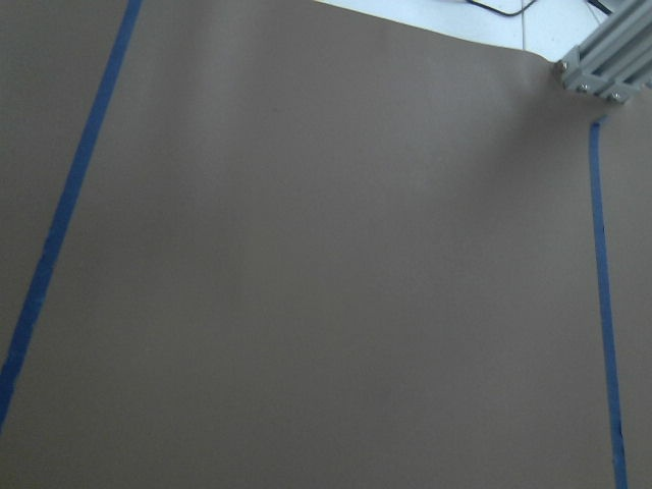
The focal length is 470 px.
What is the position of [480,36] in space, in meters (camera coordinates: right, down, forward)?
(0.184, -0.253, 0.567)

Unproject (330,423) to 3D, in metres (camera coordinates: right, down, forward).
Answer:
(0.003, 0.110, 0.295)

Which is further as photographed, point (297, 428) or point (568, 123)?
point (568, 123)

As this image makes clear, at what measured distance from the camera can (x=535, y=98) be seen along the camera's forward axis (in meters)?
0.416

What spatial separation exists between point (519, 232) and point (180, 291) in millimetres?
256

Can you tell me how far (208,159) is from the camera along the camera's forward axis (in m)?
0.333

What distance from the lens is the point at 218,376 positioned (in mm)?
290

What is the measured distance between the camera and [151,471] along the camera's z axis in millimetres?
265

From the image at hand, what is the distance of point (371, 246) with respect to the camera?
1.114 feet

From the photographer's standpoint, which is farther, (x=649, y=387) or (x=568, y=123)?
(x=568, y=123)

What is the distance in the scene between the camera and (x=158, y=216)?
312 millimetres

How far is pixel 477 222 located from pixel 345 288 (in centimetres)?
12.0

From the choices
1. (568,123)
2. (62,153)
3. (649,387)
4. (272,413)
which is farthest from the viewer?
(568,123)

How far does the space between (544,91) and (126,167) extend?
0.354 meters

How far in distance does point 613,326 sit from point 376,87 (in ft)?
0.860

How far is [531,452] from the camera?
312mm

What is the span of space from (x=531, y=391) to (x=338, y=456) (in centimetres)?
14.2

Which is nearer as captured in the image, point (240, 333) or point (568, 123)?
point (240, 333)

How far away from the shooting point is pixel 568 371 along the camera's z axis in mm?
339

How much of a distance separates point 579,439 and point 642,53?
0.303m

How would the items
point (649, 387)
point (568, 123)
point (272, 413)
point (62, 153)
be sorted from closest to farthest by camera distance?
point (272, 413)
point (62, 153)
point (649, 387)
point (568, 123)

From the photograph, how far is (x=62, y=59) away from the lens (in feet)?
1.089

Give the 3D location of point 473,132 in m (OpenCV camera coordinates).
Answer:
(0.121, -0.094, 0.390)
